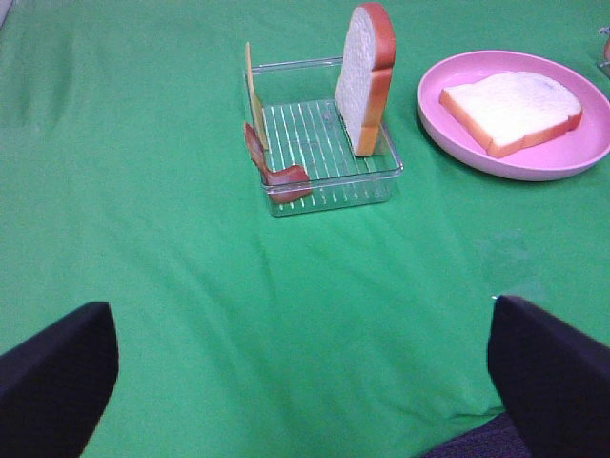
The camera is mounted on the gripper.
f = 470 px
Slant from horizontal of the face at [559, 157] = 1 degree
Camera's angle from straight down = 37 degrees
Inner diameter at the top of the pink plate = 0.196 m
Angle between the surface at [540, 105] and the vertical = 88 degrees
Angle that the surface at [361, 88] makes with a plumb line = 6 degrees
